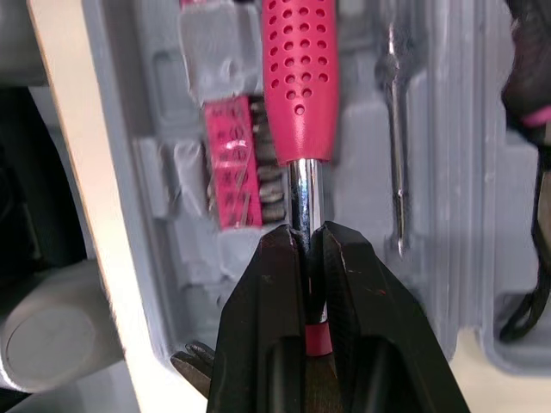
How long would a straight line from the spot at pixel (131, 224) to the hammer located at (297, 77) be?
Options: 19 cm | 9 cm | 4 cm
9 cm

In terms of distance to the camera, which is greater: the spot at pixel (131, 224) or the hammer located at (297, 77)?
Options: the spot at pixel (131, 224) | the hammer located at (297, 77)
the spot at pixel (131, 224)

How far does the spot at pixel (167, 208) lie from the point of view of this shot?
Options: 13 cm | 40 cm | 23 cm | 8 cm
13 cm

How far does the camera sit from the spot at pixel (454, 298)?
Options: 23 cm | 12 cm
12 cm

how about the spot at pixel (126, 335), is it farther than 40 cm from the camera
Options: No | Yes
No

What's the spatial distance between the spot at pixel (487, 68) and the spot at pixel (167, 208)?
Options: 18 cm | 5 cm | 12 cm | 8 cm
12 cm

Straight-line distance, the spot at pixel (123, 42) to the spot at pixel (495, 235)?
Options: 9 cm | 6 cm | 4 cm | 15 cm
15 cm

